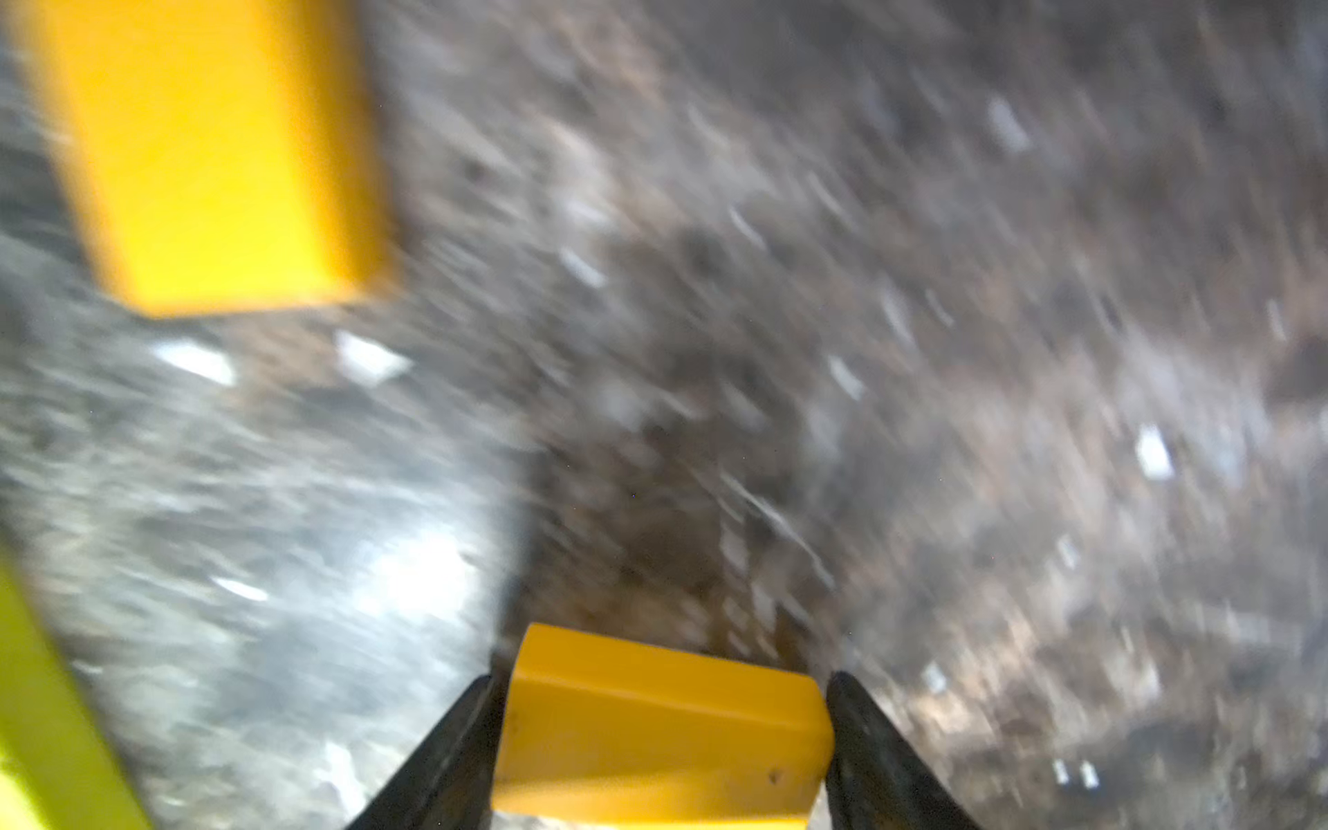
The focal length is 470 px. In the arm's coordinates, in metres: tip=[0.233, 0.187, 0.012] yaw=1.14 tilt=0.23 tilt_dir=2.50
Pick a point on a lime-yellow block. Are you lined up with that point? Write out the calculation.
Lime-yellow block: pixel (643, 733)
Going straight down, the gripper lands at: (660, 686)
Error right in the picture ≈ -0.004 m
Error up in the picture ≈ 0.004 m
Picture right, in the arm's axes = (cos(yaw), sin(yaw)) = (cos(1.14), sin(1.14)) = (0.418, 0.909)
Picture up, in the arm's axes = (-sin(yaw), cos(yaw)) = (-0.909, 0.418)
Move = error right × picture right + error up × picture up = -0.004 × (0.418, 0.909) + 0.004 × (-0.909, 0.418) = (-0.005, -0.002) m
Goal = tip + move = (0.233, 0.187) + (-0.005, -0.002) = (0.228, 0.185) m
Distance to move = √((-0.005)² + (-0.002)²) = 0.005 m
Lined up (within 0.02 m)? 0.005 < 0.02, so yes
